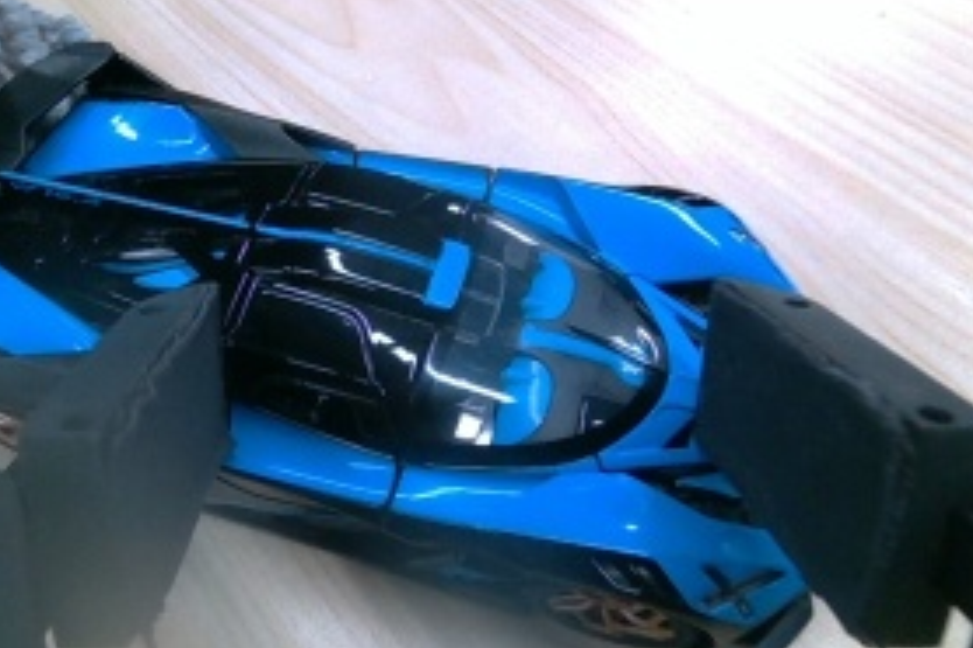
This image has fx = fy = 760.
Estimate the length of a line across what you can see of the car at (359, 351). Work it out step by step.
Real size ≈ 6.3 cm
Edge pixels: (301, 526), (425, 158)
Size in the image = √((425 − 301)² + (526 − 158)²) = 388 px
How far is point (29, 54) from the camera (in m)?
0.14
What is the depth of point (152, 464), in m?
0.07
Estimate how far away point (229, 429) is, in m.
0.10
